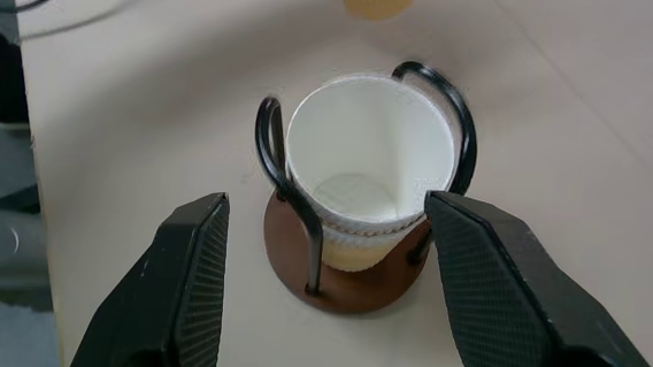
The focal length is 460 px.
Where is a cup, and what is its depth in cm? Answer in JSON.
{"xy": [373, 142], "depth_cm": 23.9}
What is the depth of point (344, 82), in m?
0.206
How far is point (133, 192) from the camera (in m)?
0.313
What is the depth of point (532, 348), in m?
0.062
